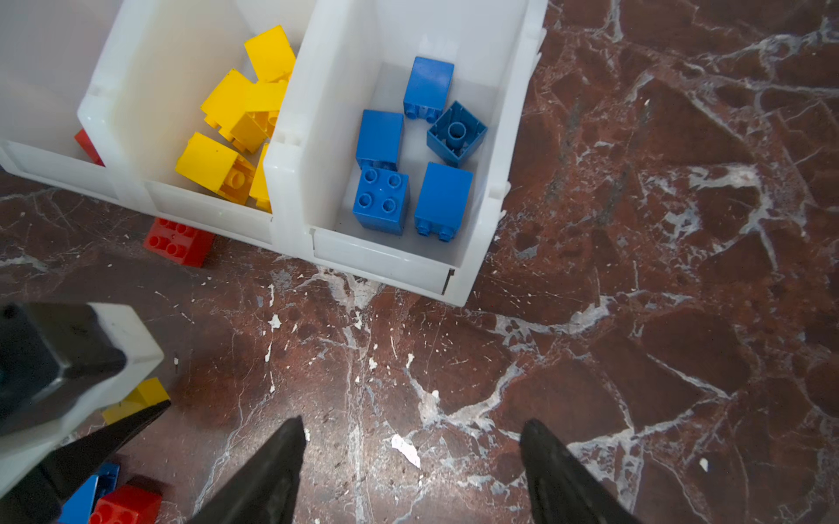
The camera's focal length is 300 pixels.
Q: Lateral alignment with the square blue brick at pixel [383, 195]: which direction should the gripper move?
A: Left.
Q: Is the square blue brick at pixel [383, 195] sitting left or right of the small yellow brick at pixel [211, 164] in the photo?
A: Right.
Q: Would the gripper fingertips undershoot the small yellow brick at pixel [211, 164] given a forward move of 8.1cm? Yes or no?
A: Yes.
